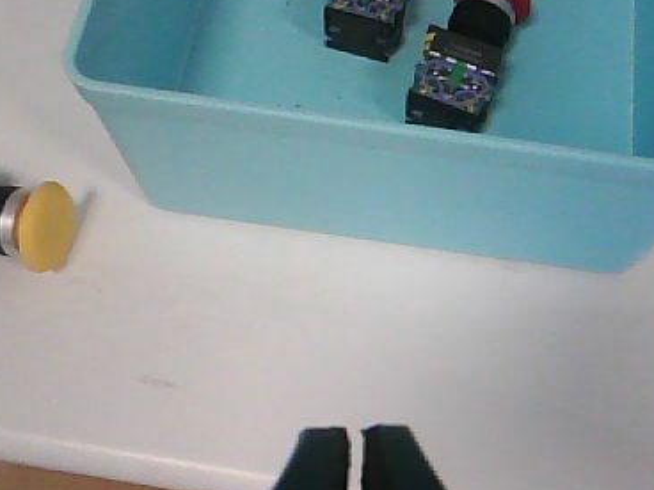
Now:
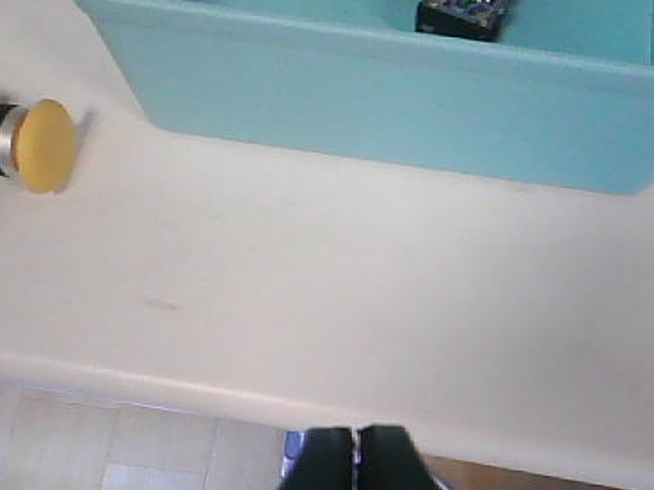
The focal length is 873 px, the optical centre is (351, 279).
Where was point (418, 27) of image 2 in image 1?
[408, 112]
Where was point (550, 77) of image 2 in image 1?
[534, 165]
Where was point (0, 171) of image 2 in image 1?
[1, 251]
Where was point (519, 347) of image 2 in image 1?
[509, 424]
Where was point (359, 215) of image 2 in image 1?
[352, 293]
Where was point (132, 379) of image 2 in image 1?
[125, 456]
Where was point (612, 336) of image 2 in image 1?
[600, 413]
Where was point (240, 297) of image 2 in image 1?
[234, 374]
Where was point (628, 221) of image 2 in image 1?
[614, 299]
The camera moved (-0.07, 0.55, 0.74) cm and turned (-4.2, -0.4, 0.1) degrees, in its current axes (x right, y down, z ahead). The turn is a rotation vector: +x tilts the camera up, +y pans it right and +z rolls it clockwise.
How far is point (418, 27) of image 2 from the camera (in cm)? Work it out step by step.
Same point in image 1: (408, 112)
Lens distortion: small
Corrected for the turn = (408, 112) rotated by (4.2, 0.4, -0.1) degrees = (415, 44)
Shift in y = 44 - 27 = 17 px
Pixels from centre = 44 - 279 = -235 px
Depth = (focal length * move down - pixels from centre * move ahead) / shift = (873 * 0.55 - (-235) * 0.74) / 17 = (480.15 - (-173.9)) / 17 = 654.05 / 17 = 38.5 cm
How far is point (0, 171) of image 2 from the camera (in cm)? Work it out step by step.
Same point in image 1: (1, 251)
Lens distortion: small
Corrected for the turn = (1, 251) rotated by (4.2, 0.4, -0.1) degrees = (6, 187)
Shift in y = 187 - 171 = 16 px
Pixels from centre = 187 - 279 = -92 px
Depth = (focal length * move down - pixels from centre * move ahead) / shift = (873 * 0.55 - (-92) * 0.74) / 16 = (480.15 - (-68.08)) / 16 = 548.23 / 16 = 34.3 cm
